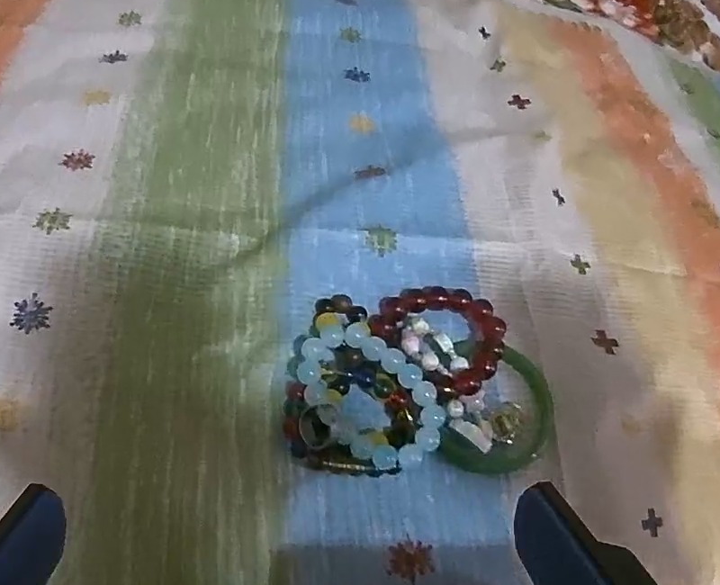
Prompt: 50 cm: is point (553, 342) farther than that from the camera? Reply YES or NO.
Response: NO

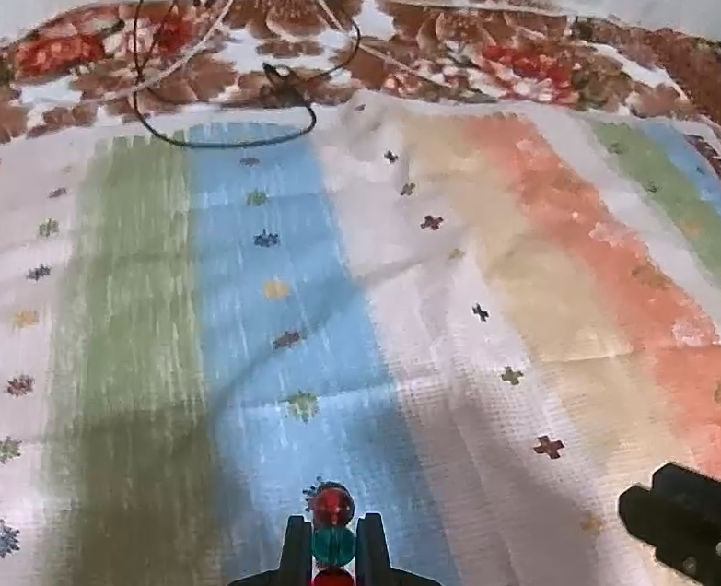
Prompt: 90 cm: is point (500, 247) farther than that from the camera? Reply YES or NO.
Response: NO

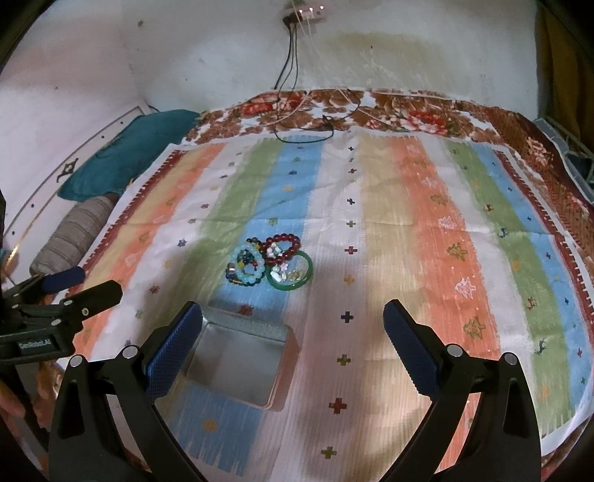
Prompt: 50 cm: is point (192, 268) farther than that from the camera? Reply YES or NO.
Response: NO

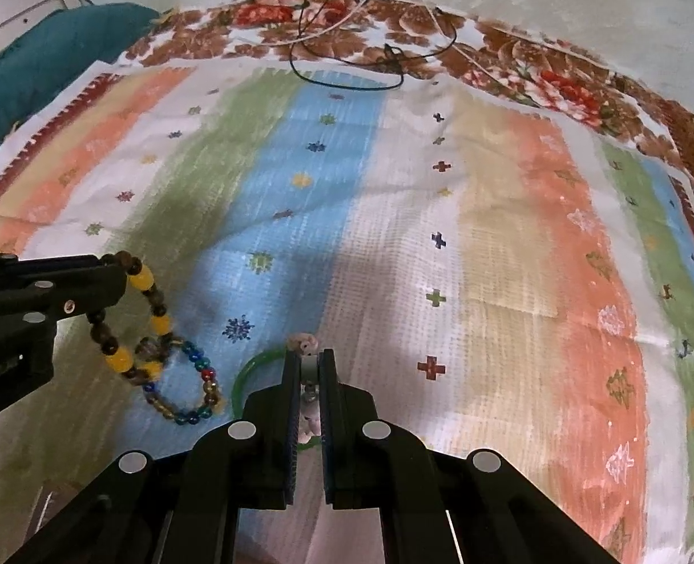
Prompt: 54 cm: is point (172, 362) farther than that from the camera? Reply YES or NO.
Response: NO

